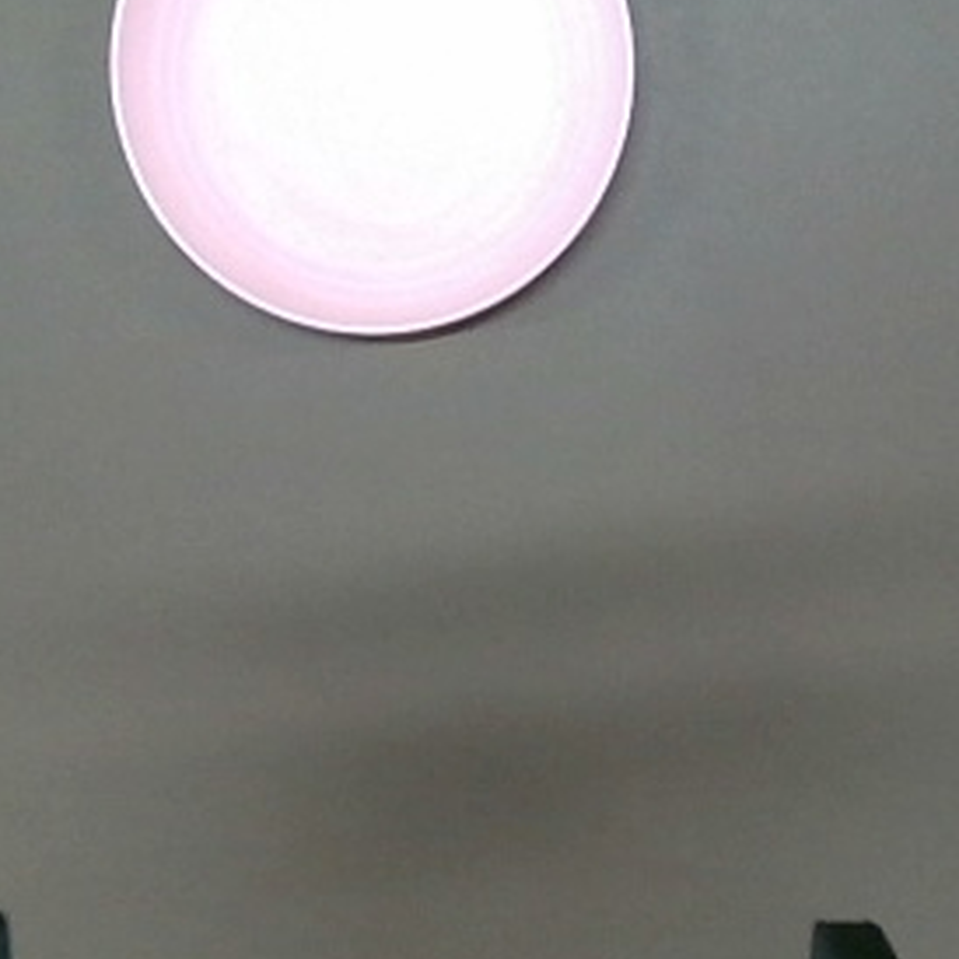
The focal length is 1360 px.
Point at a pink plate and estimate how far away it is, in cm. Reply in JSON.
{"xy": [369, 43], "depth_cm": 52.1}
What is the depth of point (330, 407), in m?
0.546
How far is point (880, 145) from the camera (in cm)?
52.7
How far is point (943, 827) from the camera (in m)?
0.557
